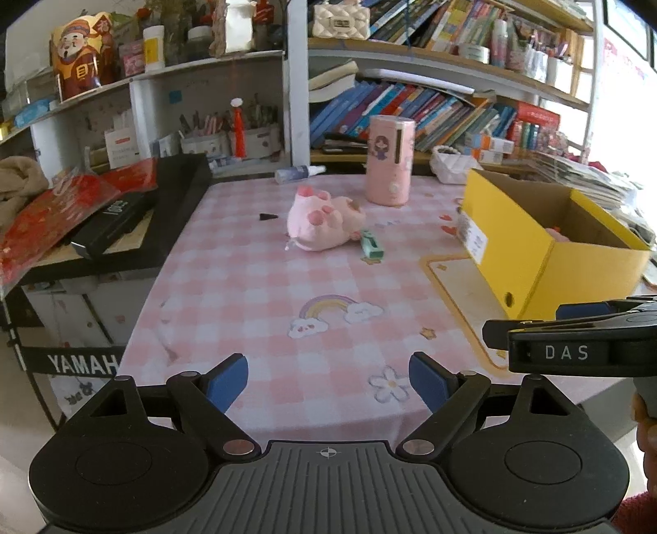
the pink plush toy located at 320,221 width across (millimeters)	104
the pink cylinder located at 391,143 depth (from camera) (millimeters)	489
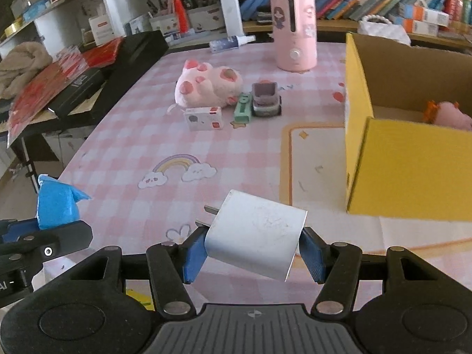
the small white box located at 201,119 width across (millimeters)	35
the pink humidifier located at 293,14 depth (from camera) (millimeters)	401
